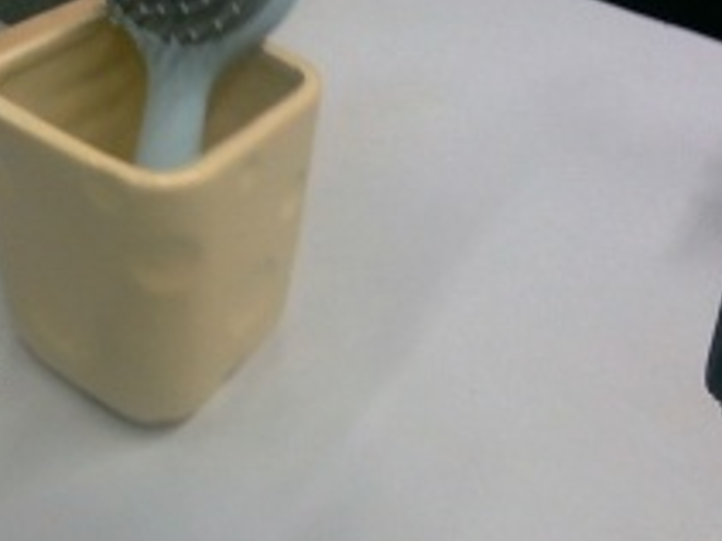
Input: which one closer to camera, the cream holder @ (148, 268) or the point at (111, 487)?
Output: cream holder @ (148, 268)
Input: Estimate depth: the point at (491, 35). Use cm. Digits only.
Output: 51.2
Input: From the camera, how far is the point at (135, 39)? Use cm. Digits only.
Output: 22.2
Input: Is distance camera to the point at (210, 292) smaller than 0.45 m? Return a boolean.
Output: true
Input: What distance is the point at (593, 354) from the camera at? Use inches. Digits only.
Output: 12.6
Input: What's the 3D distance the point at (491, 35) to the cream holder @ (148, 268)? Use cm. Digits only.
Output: 38.7
